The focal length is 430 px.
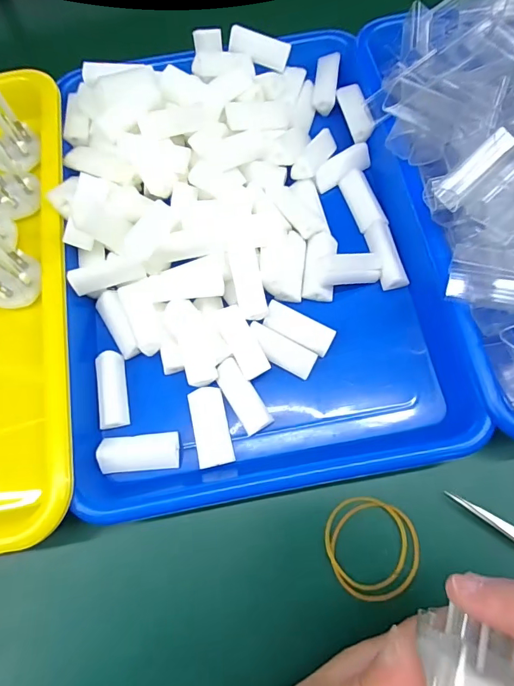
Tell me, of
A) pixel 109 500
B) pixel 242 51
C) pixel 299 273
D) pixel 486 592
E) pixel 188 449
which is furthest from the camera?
pixel 242 51

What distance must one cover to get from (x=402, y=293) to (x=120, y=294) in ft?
0.612

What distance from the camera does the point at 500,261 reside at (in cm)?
25.9

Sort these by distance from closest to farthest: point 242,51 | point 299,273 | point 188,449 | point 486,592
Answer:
point 486,592 < point 188,449 < point 299,273 < point 242,51

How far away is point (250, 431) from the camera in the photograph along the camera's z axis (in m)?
0.259

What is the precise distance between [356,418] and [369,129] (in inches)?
8.36

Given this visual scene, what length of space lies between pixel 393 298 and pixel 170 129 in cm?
19.2

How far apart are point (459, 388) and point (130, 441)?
0.198m

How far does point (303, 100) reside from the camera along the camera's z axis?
33.1 cm

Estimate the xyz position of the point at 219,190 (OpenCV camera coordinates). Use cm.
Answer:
(-2.6, -10.5, 29.5)

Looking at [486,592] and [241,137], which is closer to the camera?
[486,592]

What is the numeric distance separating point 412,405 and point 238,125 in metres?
0.226

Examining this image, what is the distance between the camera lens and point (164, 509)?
9.61 inches

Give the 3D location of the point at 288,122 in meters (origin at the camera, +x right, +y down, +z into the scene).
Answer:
(0.023, -0.164, 0.320)

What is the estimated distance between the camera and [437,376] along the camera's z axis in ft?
0.886

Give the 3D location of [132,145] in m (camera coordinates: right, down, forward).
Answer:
(-0.084, -0.133, 0.289)

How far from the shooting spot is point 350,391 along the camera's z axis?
269mm

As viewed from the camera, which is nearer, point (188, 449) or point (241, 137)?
point (188, 449)

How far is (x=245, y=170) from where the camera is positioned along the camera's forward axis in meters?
0.309

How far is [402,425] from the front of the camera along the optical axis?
10.30 inches

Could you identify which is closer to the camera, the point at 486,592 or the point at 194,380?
the point at 486,592

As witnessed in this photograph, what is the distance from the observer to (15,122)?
1.010ft

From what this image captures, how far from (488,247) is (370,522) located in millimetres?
180
